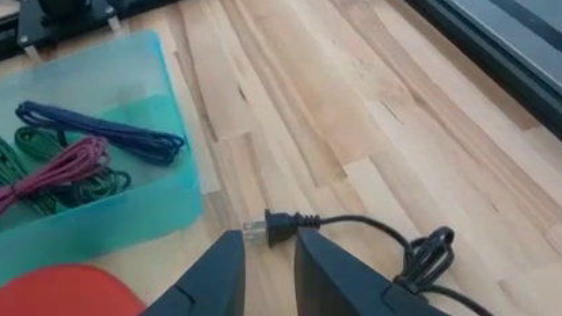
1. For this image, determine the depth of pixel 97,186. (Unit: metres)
0.324m
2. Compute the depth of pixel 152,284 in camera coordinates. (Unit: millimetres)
301mm
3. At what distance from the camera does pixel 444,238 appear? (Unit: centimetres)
27.9cm
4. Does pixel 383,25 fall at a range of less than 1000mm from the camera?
yes
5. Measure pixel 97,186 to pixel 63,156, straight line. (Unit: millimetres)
36mm
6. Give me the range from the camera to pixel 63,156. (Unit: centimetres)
32.4cm
